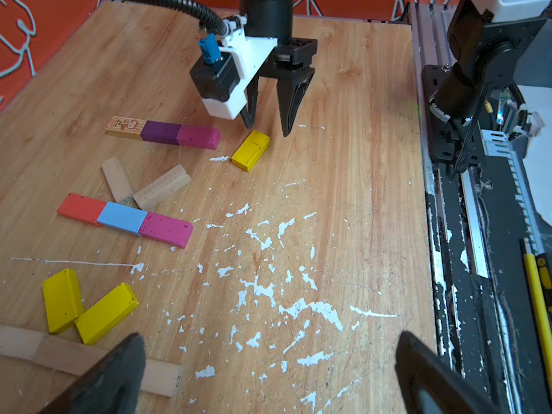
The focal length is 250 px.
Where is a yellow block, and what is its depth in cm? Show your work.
Position in the image: (62, 300)
Edge pixels: (59, 272), (67, 328)
Span in the image = √((67 − 59)² + (328 − 272)²) = 57 px
Real span ≈ 6.2 cm
Depth = focal length × real span / span in the image = 250 × 6.2 / 57 = 27.2 cm
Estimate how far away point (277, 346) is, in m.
0.265
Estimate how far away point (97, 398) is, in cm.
7.2
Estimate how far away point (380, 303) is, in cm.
28.1
